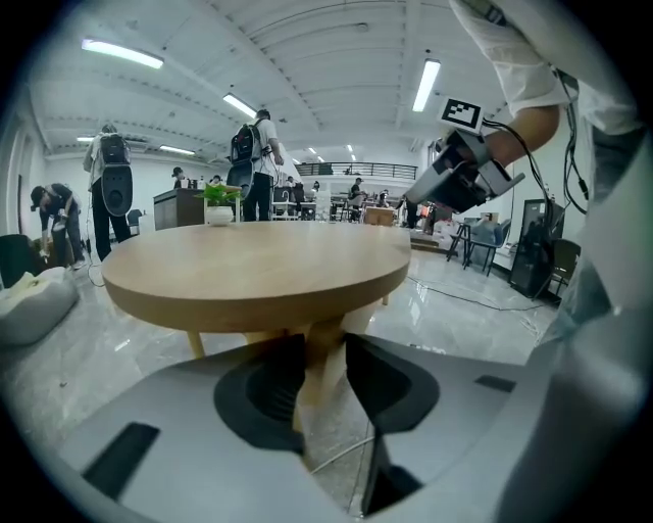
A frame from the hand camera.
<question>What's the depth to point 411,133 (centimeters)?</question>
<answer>273.0 cm from the camera.</answer>
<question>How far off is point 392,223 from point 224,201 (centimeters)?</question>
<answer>approx 342.5 cm</answer>
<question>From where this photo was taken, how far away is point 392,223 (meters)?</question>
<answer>Depth: 3.189 m.</answer>
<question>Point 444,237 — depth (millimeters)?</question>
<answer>2696 mm, roughly.</answer>
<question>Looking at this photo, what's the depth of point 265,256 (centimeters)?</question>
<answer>About 10.1 cm.</answer>
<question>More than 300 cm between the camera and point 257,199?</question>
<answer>No</answer>
